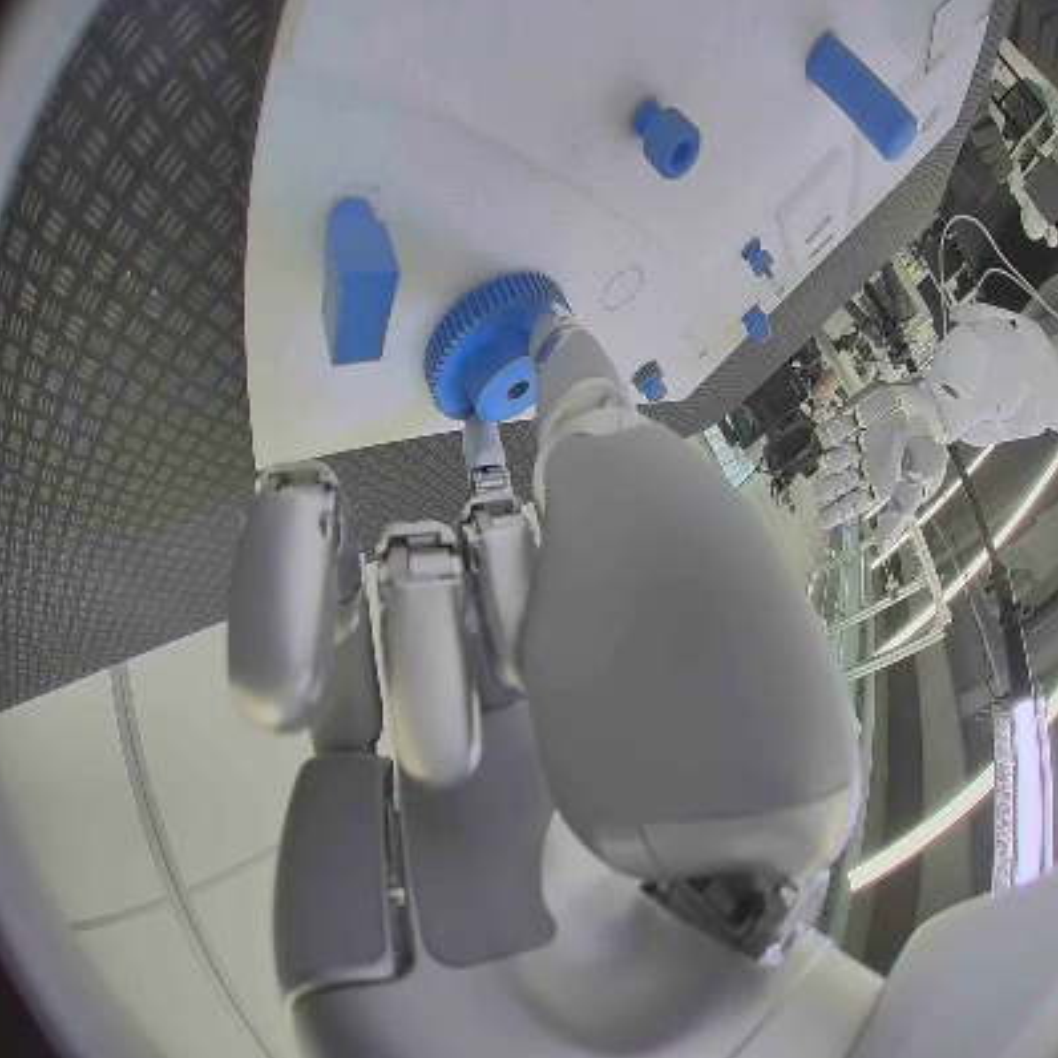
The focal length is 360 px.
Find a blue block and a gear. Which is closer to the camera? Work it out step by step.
Blue block: at (360, 277), depth ≈ 5.6 cm
Gear: at (479, 352), depth ≈ 11.7 cm
Comparison: 5.6 < 11.7
Answer: blue block
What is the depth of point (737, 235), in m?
0.172
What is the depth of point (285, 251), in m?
0.062
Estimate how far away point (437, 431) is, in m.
0.166
